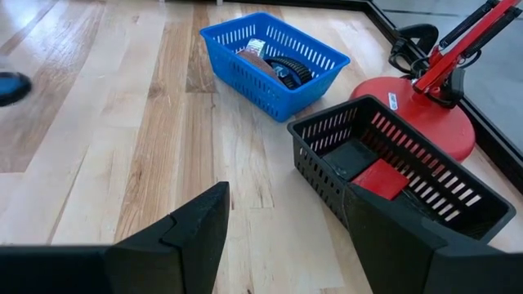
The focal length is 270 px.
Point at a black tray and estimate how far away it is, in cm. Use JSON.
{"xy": [409, 176], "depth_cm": 26.0}
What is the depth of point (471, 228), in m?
0.214
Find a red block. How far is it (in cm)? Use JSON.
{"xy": [380, 180], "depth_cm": 25.0}
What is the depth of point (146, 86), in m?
0.329
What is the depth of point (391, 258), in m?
0.073
